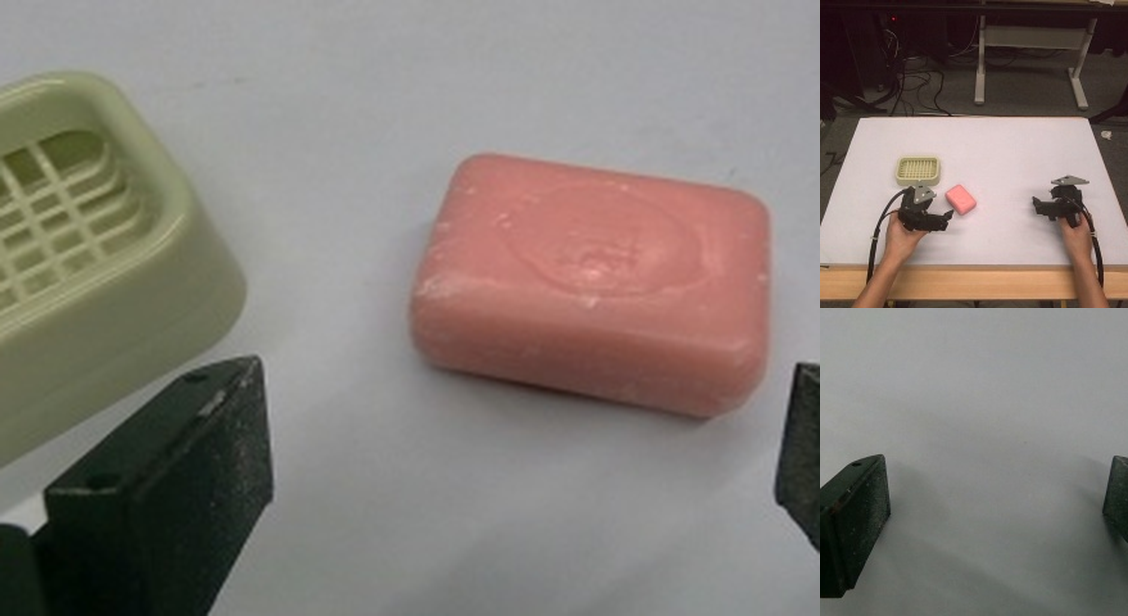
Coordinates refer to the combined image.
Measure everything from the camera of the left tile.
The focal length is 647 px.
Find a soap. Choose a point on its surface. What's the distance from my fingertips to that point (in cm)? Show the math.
Where the fingertips would meet: at (516, 399), depth ≈ 11.4 cm
Soap: at (596, 278), depth ≈ 13.7 cm
Forward = object depth − fingertip depth = 13.7 − 11.4 = 2.3 cm
Right of the fingertips ≈ 1.9 cm
Down from the fingertips ≈ -2.4 cm
Total distance = √(forward² + right² + down²) = √(2.3² + 1.9² + (-2.4)²) = 3.8 cm
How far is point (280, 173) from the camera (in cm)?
19.8
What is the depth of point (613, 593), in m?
0.130
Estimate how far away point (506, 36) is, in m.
0.233
